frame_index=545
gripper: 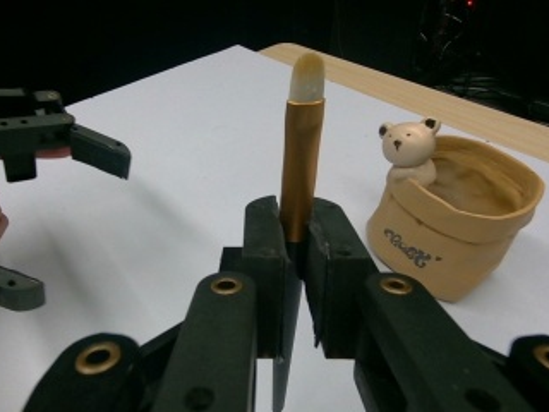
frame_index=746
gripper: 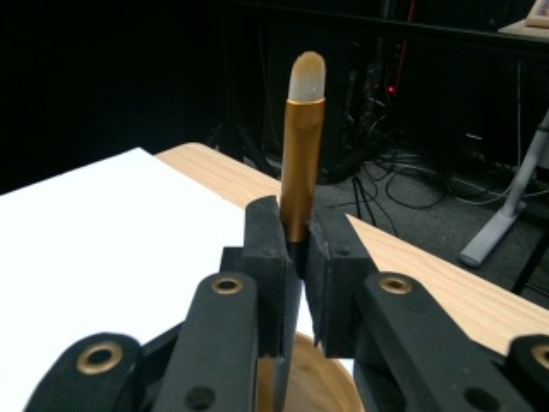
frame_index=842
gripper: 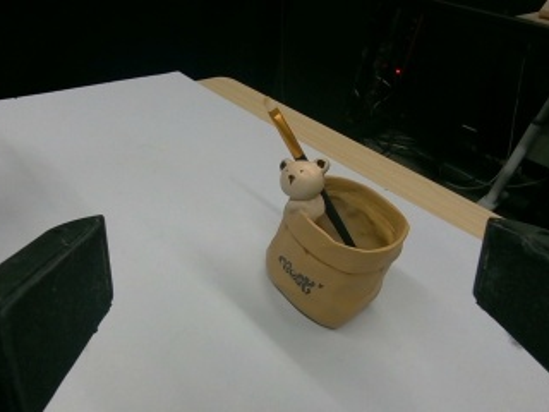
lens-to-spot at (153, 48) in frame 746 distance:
1.23 meters
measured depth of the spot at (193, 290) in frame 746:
0.33 meters
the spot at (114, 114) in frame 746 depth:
1.20 meters
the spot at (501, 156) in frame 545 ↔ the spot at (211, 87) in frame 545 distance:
0.36 meters
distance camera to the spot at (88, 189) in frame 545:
0.34 meters
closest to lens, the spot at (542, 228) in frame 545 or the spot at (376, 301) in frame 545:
The spot at (376, 301) in frame 545
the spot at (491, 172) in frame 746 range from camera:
1.82 meters
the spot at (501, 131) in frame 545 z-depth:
0.42 meters
